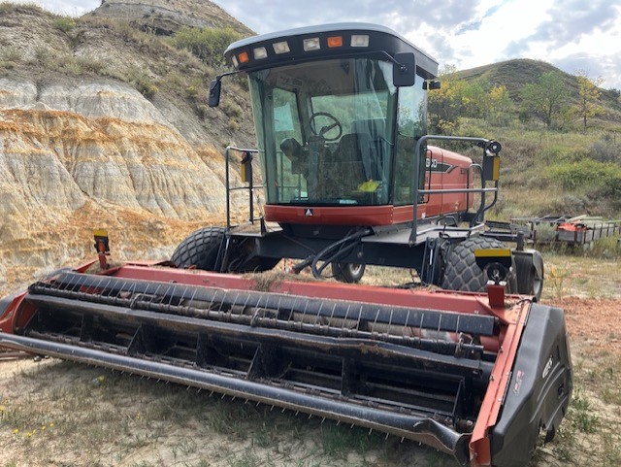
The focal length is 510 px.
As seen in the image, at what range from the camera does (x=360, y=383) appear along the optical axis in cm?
305

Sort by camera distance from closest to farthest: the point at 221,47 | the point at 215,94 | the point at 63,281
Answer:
1. the point at 63,281
2. the point at 215,94
3. the point at 221,47

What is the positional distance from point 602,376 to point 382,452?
2422 mm

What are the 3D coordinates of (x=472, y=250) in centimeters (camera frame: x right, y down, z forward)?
(132, 13, 416)

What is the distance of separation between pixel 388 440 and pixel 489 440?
104 cm

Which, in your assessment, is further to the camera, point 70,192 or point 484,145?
point 70,192

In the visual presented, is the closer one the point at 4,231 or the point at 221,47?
the point at 4,231

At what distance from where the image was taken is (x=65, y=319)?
4309 millimetres

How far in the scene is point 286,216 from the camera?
4.84 metres

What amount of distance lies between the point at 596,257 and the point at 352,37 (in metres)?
10.4

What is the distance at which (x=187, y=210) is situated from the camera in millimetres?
13047

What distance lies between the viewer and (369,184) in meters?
4.50

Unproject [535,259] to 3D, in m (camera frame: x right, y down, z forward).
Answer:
(2.08, 0.24, 4.72)

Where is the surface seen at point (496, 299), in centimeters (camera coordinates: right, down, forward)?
(104, 37, 287)

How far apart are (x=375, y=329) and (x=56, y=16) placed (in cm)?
1929

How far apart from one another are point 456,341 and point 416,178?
78.5 inches

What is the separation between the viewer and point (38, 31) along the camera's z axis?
16.2 metres

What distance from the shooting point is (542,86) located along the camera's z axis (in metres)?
47.2

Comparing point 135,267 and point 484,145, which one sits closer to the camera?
point 135,267

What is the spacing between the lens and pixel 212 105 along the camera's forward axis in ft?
16.8

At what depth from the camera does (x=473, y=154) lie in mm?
26578

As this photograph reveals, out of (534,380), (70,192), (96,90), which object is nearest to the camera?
(534,380)

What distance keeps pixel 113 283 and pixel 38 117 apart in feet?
31.8
